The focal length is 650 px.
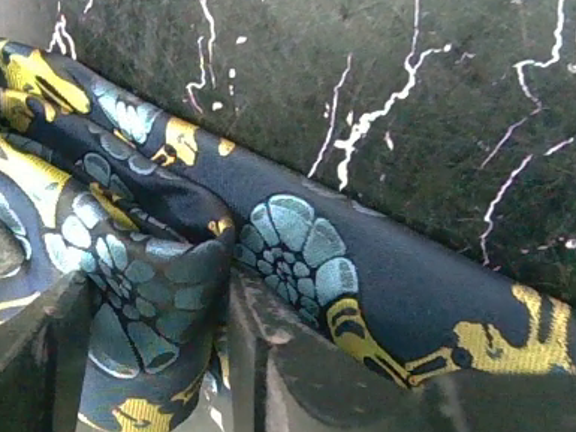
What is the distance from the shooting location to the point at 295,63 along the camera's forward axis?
0.124 meters

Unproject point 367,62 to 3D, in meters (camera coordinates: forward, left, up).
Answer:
(0.116, -0.013, 0.027)

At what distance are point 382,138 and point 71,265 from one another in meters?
0.071

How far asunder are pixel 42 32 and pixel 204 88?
0.202 feet

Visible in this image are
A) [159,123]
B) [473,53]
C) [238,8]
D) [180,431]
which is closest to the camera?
[473,53]

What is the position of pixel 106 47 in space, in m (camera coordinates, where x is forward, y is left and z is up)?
(0.156, 0.045, 0.042)

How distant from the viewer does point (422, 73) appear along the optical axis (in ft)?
0.363

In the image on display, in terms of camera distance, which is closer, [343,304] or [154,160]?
[343,304]

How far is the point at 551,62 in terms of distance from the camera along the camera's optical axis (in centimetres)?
9.8

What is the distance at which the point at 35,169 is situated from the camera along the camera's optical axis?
0.445ft

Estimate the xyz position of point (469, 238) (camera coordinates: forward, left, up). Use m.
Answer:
(0.117, -0.030, -0.004)

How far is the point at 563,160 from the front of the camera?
0.103 m

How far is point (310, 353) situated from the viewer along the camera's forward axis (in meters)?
0.095

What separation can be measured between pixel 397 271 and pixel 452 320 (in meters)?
0.012

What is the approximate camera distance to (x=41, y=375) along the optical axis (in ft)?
0.309

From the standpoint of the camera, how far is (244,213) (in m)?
0.141

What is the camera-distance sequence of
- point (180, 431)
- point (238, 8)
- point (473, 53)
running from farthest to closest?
point (180, 431) → point (238, 8) → point (473, 53)

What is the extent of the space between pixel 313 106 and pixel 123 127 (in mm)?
54

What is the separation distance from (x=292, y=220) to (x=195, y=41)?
4.4 cm

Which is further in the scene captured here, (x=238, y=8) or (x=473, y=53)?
(x=238, y=8)

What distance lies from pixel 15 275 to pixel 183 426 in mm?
80

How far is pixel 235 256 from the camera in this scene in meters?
0.147

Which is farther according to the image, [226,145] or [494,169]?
[226,145]
